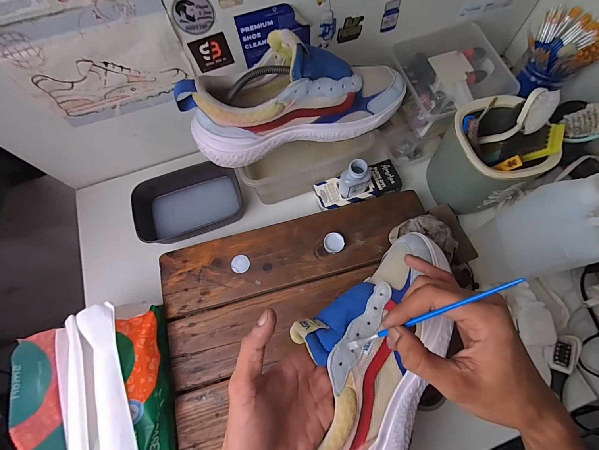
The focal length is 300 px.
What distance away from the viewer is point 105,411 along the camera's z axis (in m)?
0.343

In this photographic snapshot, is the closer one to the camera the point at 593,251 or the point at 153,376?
the point at 593,251

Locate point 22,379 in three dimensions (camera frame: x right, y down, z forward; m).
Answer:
(-0.305, 0.171, 0.348)

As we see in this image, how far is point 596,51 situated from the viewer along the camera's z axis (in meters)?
0.410

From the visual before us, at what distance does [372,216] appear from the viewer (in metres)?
0.461

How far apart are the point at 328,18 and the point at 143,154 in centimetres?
39.1

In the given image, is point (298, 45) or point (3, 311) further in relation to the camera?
point (3, 311)

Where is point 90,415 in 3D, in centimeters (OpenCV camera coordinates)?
(-23.2, 21.2, 34.6)

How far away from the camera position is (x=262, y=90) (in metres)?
0.416

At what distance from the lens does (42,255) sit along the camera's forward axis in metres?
1.003

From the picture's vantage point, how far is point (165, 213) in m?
0.529

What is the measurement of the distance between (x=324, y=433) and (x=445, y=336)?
0.496 feet

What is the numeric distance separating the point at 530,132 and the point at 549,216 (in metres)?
0.100

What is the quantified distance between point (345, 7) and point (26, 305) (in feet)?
4.171

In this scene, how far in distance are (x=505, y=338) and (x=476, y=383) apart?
0.129ft

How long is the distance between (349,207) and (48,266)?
1092 millimetres

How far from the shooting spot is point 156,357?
15.36 inches

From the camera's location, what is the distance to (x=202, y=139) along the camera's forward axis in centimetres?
39.6

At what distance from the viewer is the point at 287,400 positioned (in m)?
0.269

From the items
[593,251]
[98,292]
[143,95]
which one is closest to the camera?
[593,251]

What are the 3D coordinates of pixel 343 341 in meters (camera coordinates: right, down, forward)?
(0.045, 0.115, 0.292)

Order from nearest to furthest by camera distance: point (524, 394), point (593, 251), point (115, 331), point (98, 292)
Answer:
point (524, 394) < point (593, 251) < point (115, 331) < point (98, 292)
